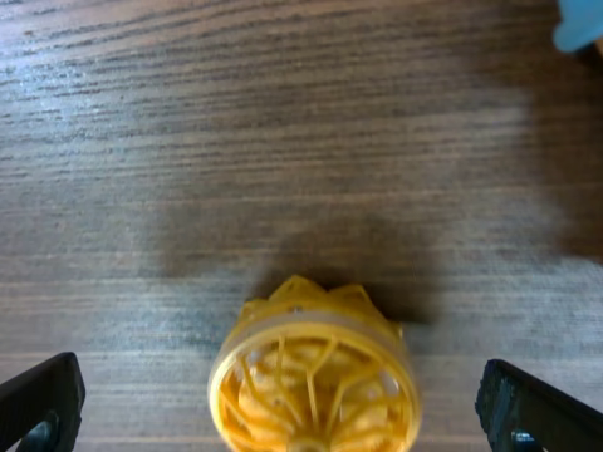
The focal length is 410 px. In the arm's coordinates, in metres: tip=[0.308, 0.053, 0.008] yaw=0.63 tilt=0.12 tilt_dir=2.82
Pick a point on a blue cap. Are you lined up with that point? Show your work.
Blue cap: pixel (583, 26)
Where the gripper would land: (286, 374)
Error right in the image ≈ 0.047 m
Error up in the image ≈ 0.073 m
Image right, in the arm's axes = (cos(yaw), sin(yaw)) = (cos(0.63), sin(0.63)) = (0.808, 0.589)
Image up, in the arm's axes = (-sin(yaw), cos(yaw)) = (-0.589, 0.808)
Move = error right × image right + error up × image up = 0.047 × (0.808, 0.589) + 0.073 × (-0.589, 0.808) = (-0.005, 0.087) m
Target = tip + move = (0.308, 0.053) + (-0.005, 0.087) = (0.303, 0.140) m
Distance to move = √((-0.005)² + 0.087²) = 0.087 m
Lined up (within 0.02 m)? 0.087 ≥ 0.02, so no
